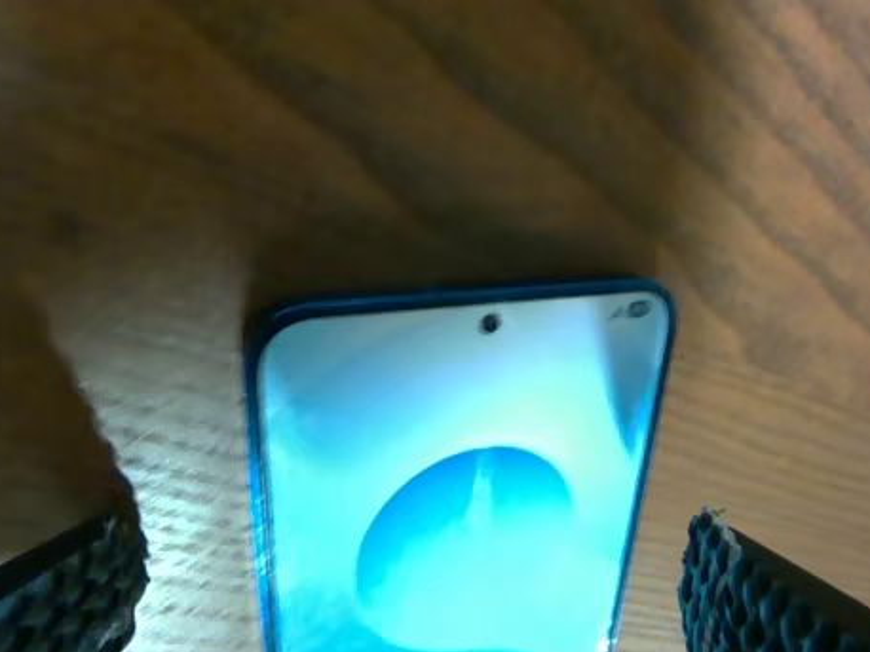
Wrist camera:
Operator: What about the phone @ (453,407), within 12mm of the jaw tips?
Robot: No.
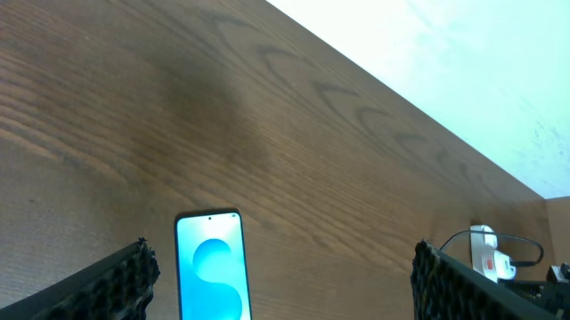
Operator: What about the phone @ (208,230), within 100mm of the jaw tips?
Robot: No.
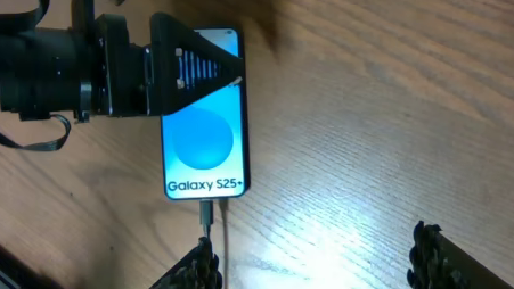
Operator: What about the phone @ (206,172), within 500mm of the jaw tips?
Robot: Yes.
